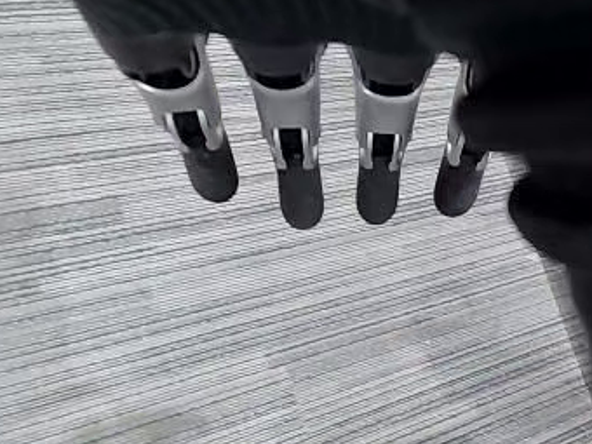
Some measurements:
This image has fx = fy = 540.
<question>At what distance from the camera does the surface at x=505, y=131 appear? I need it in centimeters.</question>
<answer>around 6.2 centimeters</answer>
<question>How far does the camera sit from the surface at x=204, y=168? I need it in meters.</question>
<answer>around 0.165 meters</answer>
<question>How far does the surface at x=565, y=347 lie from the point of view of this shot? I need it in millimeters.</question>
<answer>around 642 millimeters</answer>
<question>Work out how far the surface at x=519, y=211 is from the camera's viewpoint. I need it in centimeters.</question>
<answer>around 6.8 centimeters</answer>
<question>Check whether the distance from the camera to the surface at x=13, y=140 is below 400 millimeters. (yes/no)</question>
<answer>no</answer>
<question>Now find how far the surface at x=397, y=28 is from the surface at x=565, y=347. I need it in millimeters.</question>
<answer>around 673 millimeters</answer>
